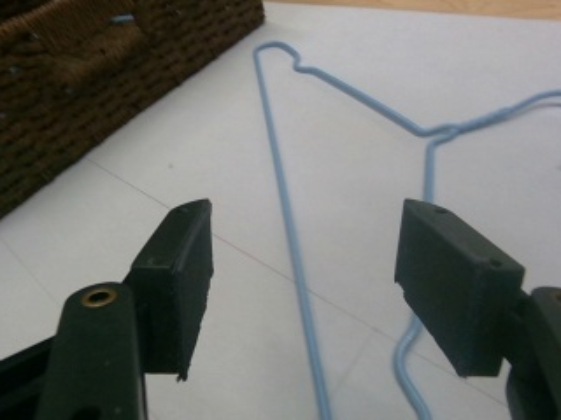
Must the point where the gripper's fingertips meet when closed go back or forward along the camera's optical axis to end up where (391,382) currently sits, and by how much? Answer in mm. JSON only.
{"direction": "forward", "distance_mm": 51}

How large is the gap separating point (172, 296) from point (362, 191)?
18.3 cm

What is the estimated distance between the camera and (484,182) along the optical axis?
0.722ft

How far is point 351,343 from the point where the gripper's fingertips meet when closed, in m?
0.091

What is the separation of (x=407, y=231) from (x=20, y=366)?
0.281ft

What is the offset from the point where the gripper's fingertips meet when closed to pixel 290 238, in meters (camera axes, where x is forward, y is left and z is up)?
(0.112, 0.000, -0.011)

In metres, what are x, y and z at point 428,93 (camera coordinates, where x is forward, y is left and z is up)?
(0.284, -0.110, 0.086)

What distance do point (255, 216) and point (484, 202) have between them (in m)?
0.133

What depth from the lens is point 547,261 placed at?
18.3cm

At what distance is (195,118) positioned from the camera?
33.4 cm

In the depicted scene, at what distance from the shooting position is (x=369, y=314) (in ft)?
0.608

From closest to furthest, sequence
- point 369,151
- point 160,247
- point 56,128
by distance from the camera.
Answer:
point 160,247 → point 369,151 → point 56,128

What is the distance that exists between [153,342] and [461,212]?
187 mm

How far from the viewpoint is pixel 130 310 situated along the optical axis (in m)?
0.063

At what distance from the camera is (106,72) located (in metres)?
0.322

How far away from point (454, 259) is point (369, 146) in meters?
0.195

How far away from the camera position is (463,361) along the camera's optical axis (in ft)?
0.249

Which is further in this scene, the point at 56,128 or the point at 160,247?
the point at 56,128

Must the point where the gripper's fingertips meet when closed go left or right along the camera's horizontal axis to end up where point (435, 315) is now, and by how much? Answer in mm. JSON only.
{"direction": "right", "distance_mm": 28}

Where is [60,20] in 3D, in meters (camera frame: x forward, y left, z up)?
(0.277, 0.164, 0.141)

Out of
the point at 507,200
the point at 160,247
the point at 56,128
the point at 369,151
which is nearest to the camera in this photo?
the point at 160,247

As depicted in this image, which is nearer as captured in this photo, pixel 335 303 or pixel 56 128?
pixel 335 303

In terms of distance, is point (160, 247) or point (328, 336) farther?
point (328, 336)

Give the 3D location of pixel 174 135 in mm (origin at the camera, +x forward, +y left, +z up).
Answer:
(324, 91, 64)

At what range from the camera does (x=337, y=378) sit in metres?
0.170

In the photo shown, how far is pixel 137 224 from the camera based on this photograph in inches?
10.35

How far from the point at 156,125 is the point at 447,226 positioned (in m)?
0.307
